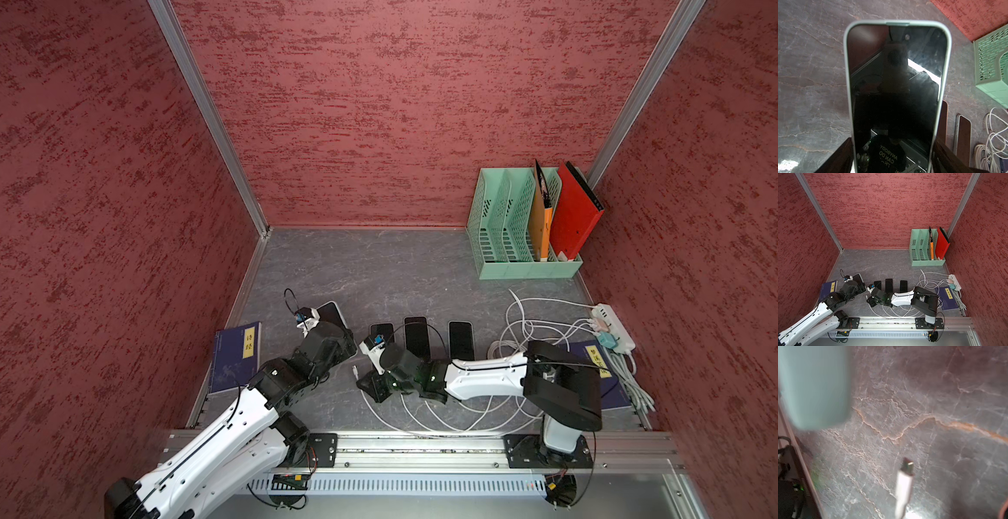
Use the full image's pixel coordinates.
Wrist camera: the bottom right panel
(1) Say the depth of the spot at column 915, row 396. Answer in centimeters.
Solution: The spot at column 915, row 396 sits about 17.7 centimeters away.
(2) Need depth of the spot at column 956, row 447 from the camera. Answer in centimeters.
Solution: 14.0 centimeters, roughly.
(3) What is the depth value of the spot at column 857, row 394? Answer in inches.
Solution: The spot at column 857, row 394 sits about 9.2 inches away.
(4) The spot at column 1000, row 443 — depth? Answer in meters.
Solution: About 0.126 meters from the camera.
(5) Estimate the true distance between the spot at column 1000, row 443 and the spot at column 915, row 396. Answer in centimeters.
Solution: Looks like 8.8 centimeters.
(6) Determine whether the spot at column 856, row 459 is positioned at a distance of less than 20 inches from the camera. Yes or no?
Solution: Yes
